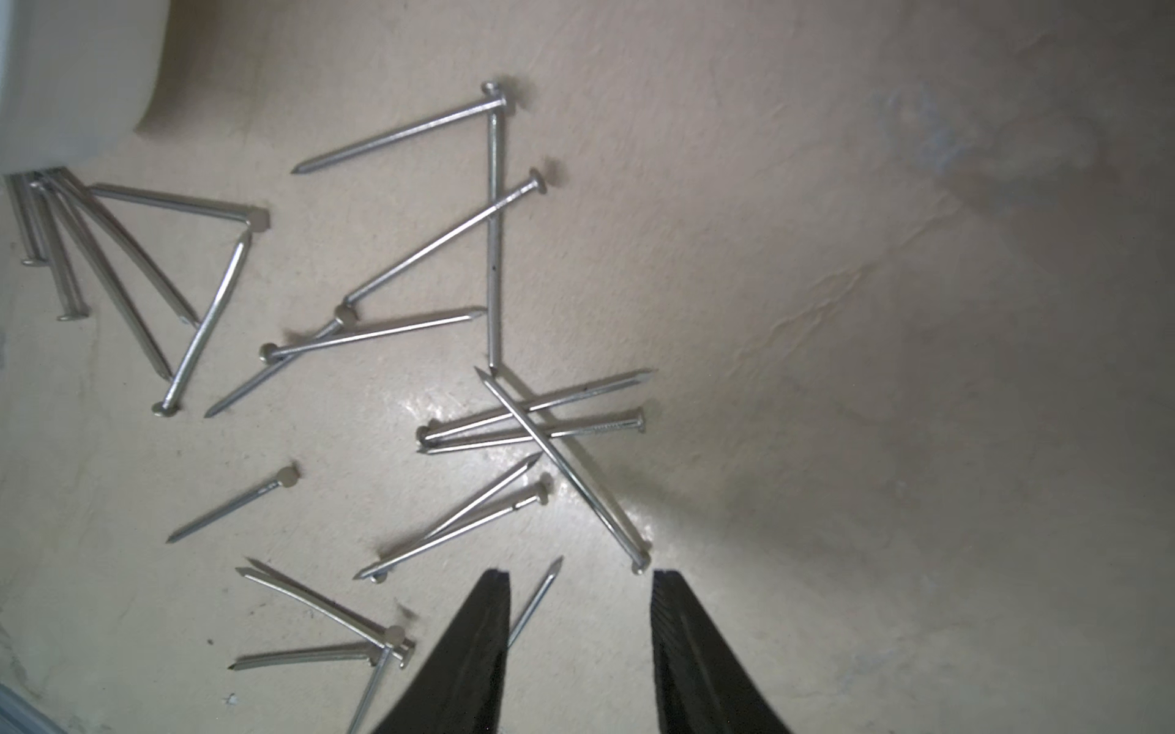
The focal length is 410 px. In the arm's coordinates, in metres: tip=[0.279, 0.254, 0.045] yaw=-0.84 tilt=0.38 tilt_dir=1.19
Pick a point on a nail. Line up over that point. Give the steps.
Nail: at (634, 546)
Going straight down, the gripper lands at: (600, 528)
Offset right in the picture ≈ 0.011 m
Offset up in the picture ≈ -0.004 m
Picture right, in the arm's axes = (cos(yaw), sin(yaw)) = (cos(-0.84), sin(-0.84)) = (0.667, -0.745)
Picture up, in the arm's axes = (-sin(yaw), cos(yaw)) = (0.745, 0.667)
Move = offset right × picture right + offset up × picture up = 0.011 × (0.667, -0.745) + (-0.004) × (0.745, 0.667) = (0.004, -0.011) m
Target = tip + move = (0.279, 0.254) + (0.004, -0.011) = (0.283, 0.243) m
Distance to move = √(0.004² + (-0.011)²) = 0.012 m
Already lined up (within 0.02 m)? 0.012 < 0.02, so yes
